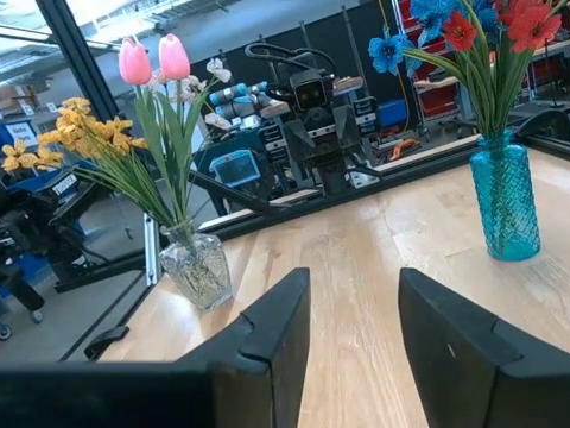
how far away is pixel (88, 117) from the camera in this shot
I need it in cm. About 43 cm
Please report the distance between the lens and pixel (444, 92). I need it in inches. About 141 in
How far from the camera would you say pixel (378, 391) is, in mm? About 299 mm
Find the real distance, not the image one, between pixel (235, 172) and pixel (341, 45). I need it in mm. About 2335 mm
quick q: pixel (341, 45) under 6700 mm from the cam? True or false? True
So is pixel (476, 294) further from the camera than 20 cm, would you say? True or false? True
